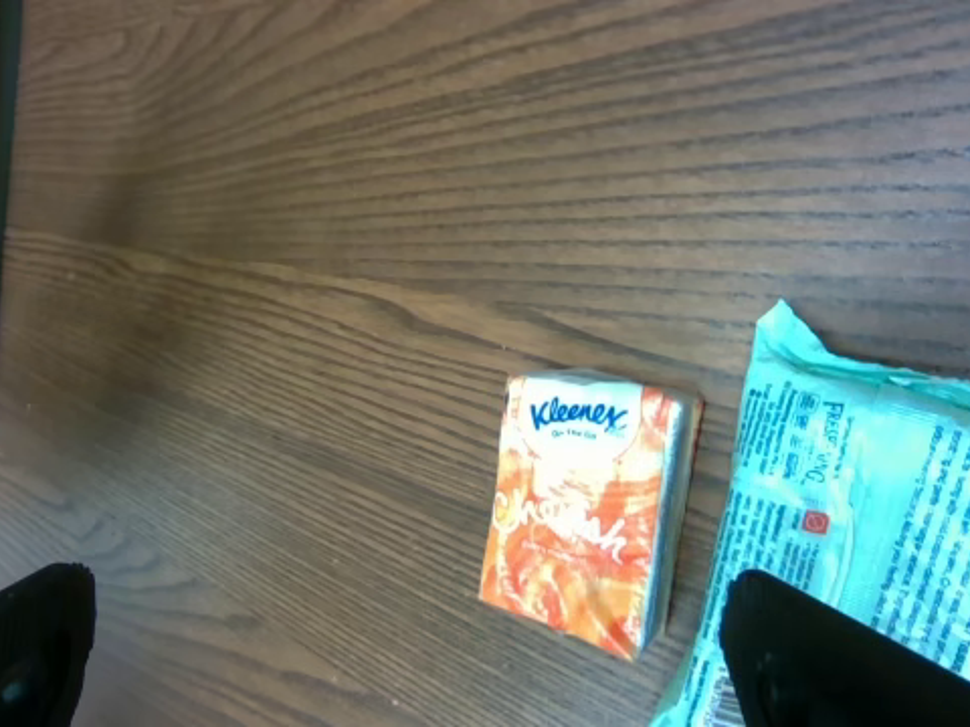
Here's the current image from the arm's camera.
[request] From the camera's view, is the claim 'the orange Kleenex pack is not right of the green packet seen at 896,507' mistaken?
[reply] no
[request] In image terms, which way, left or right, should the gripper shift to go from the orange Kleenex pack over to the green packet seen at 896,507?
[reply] right
